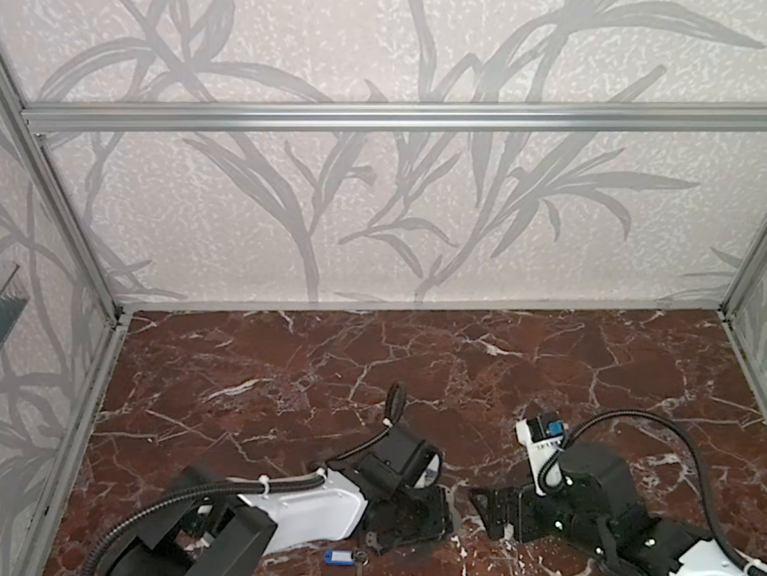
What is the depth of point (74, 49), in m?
0.91
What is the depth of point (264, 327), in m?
1.23
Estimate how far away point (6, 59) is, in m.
0.90
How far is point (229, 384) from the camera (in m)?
1.13
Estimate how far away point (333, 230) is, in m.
1.16
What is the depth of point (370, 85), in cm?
96.3
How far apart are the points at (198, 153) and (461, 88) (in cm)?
42.5
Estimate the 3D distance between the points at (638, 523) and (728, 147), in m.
0.69
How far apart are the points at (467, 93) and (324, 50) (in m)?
0.22
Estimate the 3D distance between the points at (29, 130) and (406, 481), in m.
0.76
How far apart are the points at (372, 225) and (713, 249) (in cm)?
62.7
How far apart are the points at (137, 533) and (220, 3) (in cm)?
70.8
